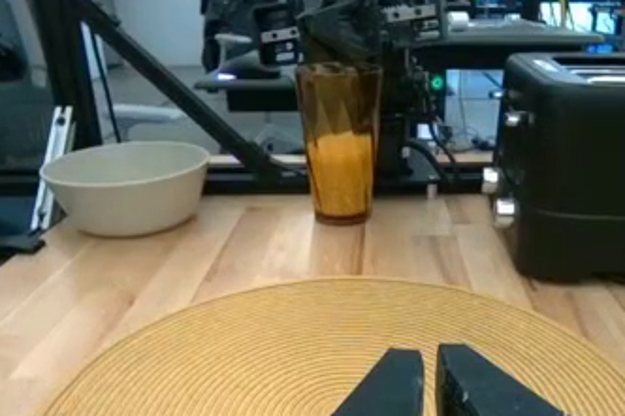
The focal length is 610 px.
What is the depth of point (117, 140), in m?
0.754
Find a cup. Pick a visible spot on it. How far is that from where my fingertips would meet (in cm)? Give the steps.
Where the fingertips would meet: pixel (432, 359), depth ≈ 10.9 cm
Cup: pixel (336, 85), depth ≈ 59.0 cm
Forward = object depth - fingertip depth = 59.0 - 10.9 = 48.1 cm
Right of the fingertips ≈ -4.6 cm
Down from the fingertips ≈ -18.2 cm
Total distance = √(forward² + right² + down²) = √(48.1² + (-4.6)² + (-18.2)²) = 51.6 cm
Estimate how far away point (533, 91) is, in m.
0.510
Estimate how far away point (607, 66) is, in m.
0.644
